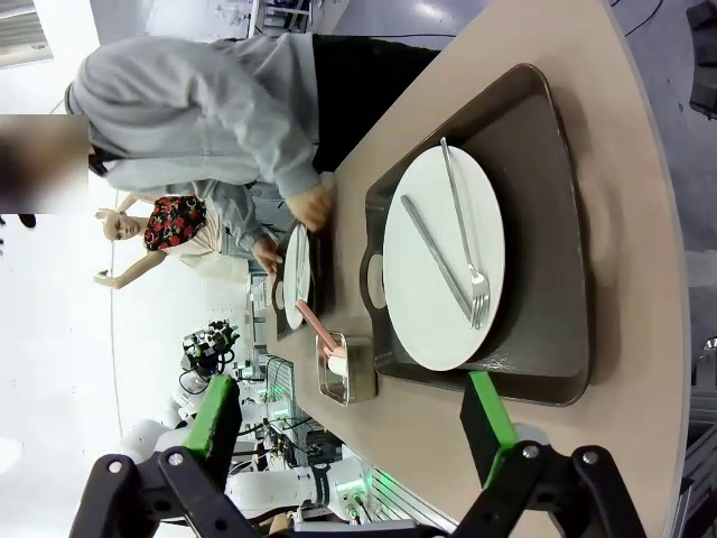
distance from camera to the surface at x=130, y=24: 3.242 m
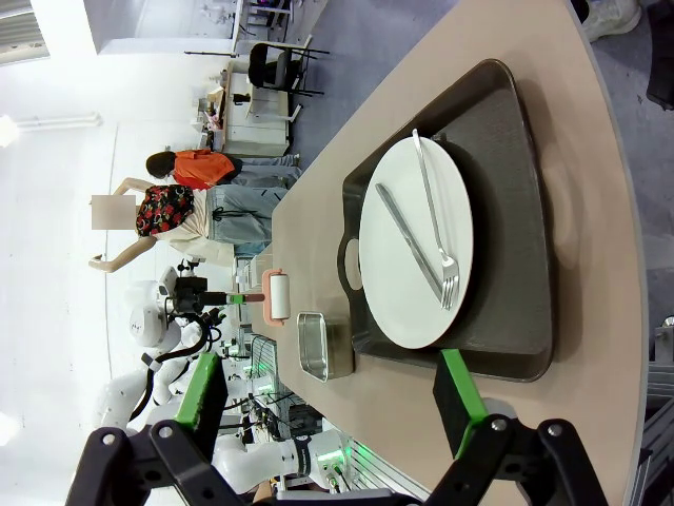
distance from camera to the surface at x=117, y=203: 1.730 m
